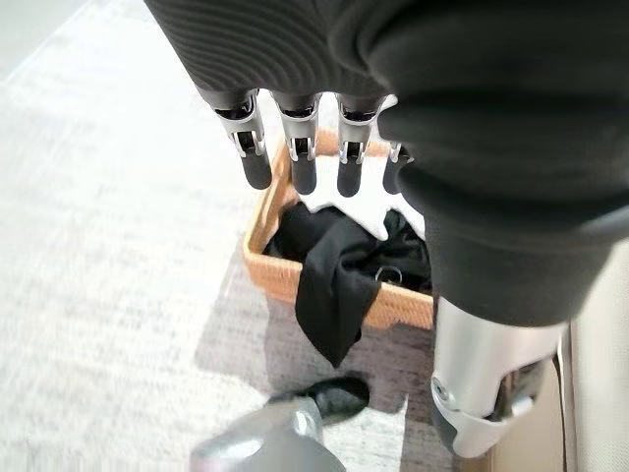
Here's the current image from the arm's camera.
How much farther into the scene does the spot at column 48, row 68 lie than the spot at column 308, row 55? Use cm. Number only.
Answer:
81.3
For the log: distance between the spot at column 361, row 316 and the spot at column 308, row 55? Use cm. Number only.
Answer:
40.5
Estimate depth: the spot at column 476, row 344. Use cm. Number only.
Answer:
7.3
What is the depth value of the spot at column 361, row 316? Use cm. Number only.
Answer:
44.9
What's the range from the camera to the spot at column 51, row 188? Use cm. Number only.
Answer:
71.6
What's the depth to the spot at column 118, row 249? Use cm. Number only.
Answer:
66.7
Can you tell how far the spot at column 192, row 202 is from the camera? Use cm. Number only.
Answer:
73.9
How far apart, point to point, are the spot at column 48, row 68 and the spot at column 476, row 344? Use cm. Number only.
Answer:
128.7
